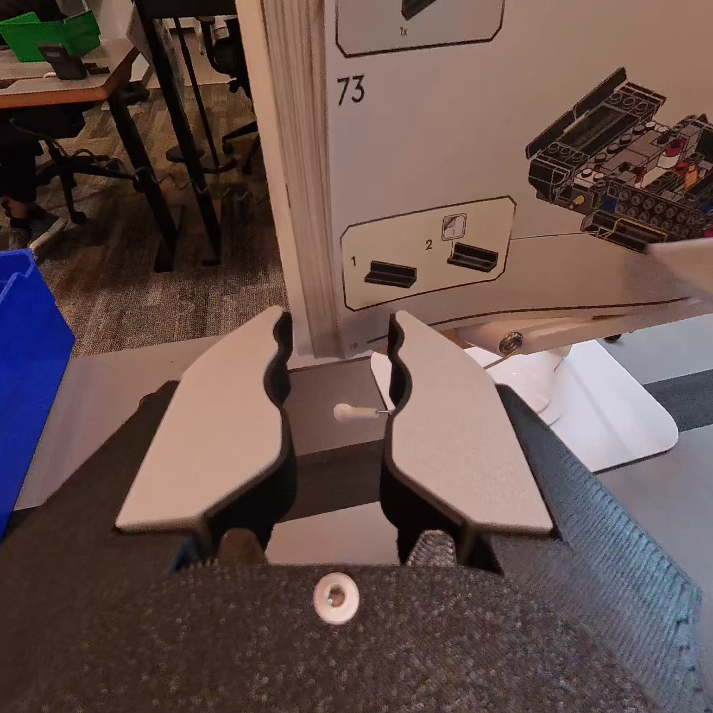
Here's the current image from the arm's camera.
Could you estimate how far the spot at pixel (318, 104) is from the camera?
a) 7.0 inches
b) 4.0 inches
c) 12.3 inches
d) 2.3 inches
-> b
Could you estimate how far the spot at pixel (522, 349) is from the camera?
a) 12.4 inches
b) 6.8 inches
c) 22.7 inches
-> b
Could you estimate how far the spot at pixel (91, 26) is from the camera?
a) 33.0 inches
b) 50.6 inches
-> b
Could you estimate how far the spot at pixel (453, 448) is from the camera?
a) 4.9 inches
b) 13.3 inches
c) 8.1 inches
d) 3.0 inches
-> d
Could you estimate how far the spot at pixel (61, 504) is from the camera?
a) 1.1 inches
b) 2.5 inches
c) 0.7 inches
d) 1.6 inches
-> b
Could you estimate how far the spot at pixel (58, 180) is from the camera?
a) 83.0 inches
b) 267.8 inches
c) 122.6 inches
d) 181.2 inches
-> a
